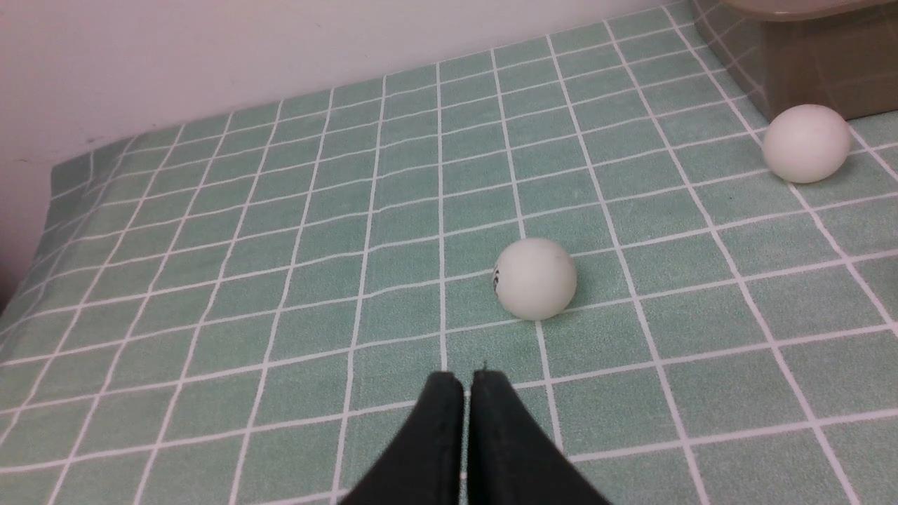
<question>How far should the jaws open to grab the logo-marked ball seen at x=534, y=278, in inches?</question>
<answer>1.6 in</answer>
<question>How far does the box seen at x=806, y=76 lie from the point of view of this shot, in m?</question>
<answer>0.329 m</answer>
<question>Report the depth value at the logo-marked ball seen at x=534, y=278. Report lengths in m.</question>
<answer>0.291 m</answer>
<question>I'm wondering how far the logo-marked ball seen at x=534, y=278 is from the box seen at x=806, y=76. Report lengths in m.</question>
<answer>0.182 m</answer>
